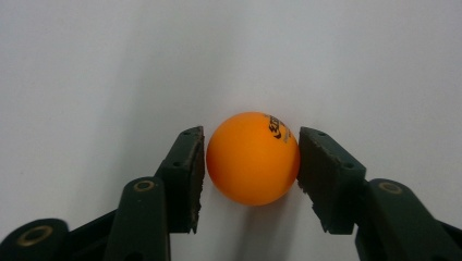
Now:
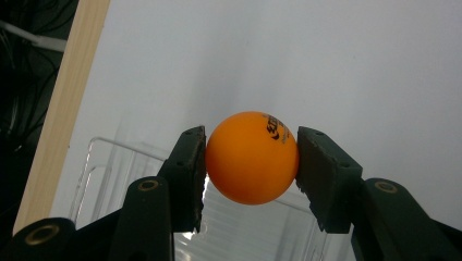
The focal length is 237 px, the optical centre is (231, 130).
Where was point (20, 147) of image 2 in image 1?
out of view
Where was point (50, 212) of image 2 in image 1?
out of view
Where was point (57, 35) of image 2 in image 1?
out of view
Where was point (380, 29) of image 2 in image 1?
out of view
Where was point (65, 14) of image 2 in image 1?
out of view
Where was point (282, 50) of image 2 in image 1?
hidden
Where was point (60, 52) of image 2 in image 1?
out of view
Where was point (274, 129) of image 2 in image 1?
on the gripper
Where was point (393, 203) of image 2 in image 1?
on the gripper
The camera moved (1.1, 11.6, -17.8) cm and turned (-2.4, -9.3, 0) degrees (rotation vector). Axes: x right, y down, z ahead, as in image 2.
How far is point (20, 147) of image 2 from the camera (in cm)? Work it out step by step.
In image 1: out of view, so can't triangulate
Depth by eye: about 136.3 cm
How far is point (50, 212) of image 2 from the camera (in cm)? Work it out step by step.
In image 1: out of view, so can't triangulate
Depth by eye: about 38.8 cm
